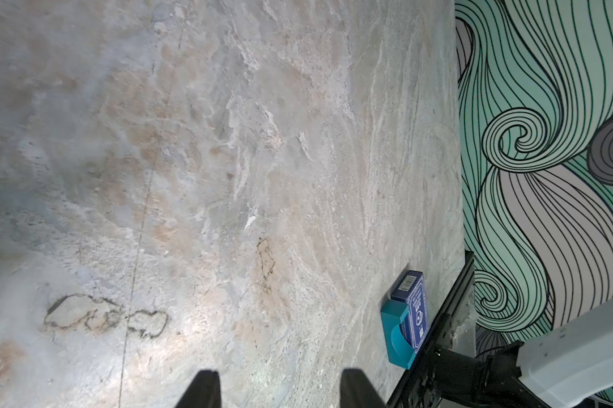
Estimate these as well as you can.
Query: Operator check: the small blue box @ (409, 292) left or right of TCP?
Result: Right
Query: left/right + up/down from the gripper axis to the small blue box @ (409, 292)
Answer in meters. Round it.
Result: 0.16 m right; 0.16 m down
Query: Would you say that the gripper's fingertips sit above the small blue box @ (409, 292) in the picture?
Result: No
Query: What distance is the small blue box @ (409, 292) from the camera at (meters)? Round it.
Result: 0.38 m
